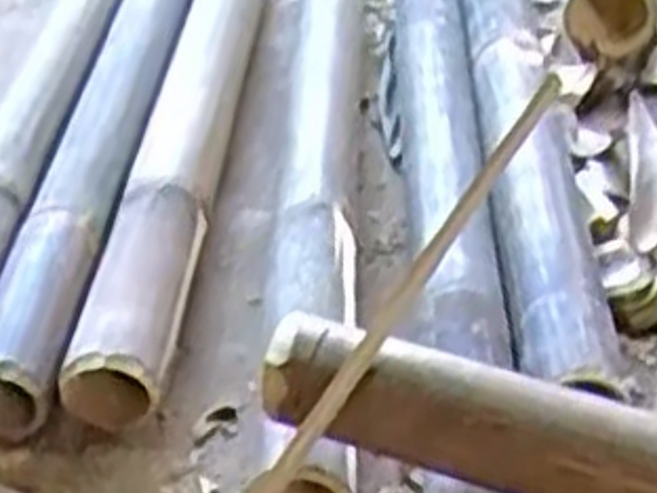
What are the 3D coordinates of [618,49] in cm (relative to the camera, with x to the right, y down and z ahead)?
(22.1, -15.0, 109.3)

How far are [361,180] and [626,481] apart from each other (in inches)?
15.99

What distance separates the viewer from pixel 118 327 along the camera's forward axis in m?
0.76

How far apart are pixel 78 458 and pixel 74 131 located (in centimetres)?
26.7

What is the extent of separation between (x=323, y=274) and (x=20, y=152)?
0.23 m

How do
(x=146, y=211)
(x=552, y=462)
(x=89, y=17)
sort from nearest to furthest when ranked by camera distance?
(x=552, y=462)
(x=146, y=211)
(x=89, y=17)

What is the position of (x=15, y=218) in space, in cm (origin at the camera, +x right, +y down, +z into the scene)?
(-19.8, -1.8, 86.5)

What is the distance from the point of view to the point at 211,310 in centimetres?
86.1

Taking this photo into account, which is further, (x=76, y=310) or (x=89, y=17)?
(x=89, y=17)

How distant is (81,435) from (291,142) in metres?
0.28

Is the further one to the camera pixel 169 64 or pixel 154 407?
pixel 169 64

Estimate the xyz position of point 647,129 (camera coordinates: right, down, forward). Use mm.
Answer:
(218, -80, 976)

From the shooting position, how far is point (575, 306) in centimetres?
77.7

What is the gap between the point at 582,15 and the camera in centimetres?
107.7

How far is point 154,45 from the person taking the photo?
1.03 meters

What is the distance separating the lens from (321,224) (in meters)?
0.84

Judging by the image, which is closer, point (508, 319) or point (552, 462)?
point (552, 462)

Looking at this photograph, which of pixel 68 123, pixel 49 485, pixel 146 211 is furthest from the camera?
pixel 68 123

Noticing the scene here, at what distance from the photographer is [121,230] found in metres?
0.84

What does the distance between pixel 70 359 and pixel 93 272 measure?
81mm

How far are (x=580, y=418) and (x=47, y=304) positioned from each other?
0.33 metres

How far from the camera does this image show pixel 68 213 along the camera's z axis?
850 millimetres

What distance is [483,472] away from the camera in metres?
0.63
